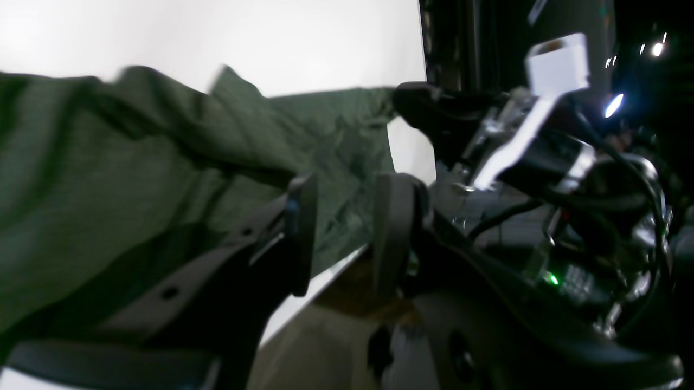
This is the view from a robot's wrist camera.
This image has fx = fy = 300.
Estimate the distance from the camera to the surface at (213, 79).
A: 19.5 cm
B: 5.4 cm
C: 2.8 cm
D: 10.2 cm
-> A
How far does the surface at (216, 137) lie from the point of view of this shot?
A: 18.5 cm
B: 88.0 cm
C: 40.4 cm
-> A
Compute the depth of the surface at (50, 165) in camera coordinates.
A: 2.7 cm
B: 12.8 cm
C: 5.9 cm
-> B
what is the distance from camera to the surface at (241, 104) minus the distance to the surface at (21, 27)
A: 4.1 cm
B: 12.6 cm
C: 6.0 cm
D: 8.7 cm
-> D
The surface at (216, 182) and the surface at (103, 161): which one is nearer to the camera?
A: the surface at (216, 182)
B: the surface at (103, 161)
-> B
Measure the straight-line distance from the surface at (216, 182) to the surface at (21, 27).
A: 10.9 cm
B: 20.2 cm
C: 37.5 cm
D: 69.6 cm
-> A
